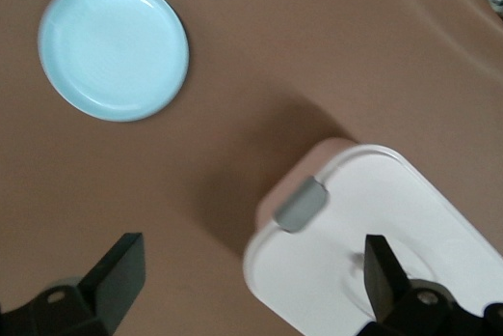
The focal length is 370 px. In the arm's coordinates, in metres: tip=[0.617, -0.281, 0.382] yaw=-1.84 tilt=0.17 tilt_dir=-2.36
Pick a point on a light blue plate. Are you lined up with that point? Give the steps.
Light blue plate: at (115, 48)
Where the gripper would land: (231, 112)
Offset right in the image ~ -0.151 m
Offset up in the image ~ 0.093 m
Image right, in the arm's axes = (cos(yaw), sin(yaw)) = (cos(-1.84), sin(-1.84)) = (-0.266, -0.964)
Image up, in the arm's axes = (-sin(yaw), cos(yaw)) = (0.964, -0.266)
Move = offset right * image right + offset up * image up = -0.151 * (-0.266, -0.964) + 0.093 * (0.964, -0.266) = (0.130, 0.121) m
Goal = tip + move = (0.617, -0.281) + (0.130, 0.121) = (0.747, -0.160) m
Length of the move = sqrt(0.130**2 + 0.121**2) = 0.178 m
Lined up (within 0.02 m)? 0.178 >= 0.02, so no
